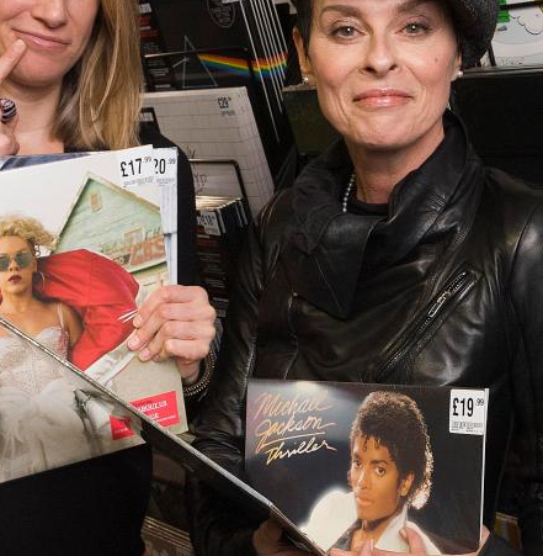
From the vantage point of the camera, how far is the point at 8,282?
1232mm

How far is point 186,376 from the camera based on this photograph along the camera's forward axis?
1.41 meters

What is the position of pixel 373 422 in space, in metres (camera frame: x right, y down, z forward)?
(0.11, 0.15, 1.09)

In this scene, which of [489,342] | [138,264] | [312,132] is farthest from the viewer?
[312,132]

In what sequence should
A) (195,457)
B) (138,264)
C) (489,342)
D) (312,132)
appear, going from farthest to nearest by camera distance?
(312,132), (138,264), (489,342), (195,457)

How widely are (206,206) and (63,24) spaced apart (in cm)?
53

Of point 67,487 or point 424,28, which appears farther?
point 67,487

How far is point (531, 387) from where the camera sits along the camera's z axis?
44.0 inches

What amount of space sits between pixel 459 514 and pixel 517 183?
0.37 meters

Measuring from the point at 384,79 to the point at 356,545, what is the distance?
1.61 ft

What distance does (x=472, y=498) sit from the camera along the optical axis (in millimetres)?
1065

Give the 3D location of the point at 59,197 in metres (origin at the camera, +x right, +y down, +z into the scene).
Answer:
(-0.25, -0.09, 1.23)

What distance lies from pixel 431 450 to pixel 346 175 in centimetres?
38

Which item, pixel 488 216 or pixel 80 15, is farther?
pixel 80 15

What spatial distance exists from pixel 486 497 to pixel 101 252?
53 centimetres

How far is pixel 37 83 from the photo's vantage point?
1.44 metres

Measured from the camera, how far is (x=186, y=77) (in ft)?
6.27

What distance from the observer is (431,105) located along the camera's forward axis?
1148 millimetres

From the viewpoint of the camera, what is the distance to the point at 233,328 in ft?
4.43

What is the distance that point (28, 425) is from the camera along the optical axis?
4.34 ft

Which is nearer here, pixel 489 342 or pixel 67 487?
pixel 489 342

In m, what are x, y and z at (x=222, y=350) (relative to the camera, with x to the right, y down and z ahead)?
(-0.06, 0.09, 1.36)

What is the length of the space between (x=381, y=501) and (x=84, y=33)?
77 centimetres
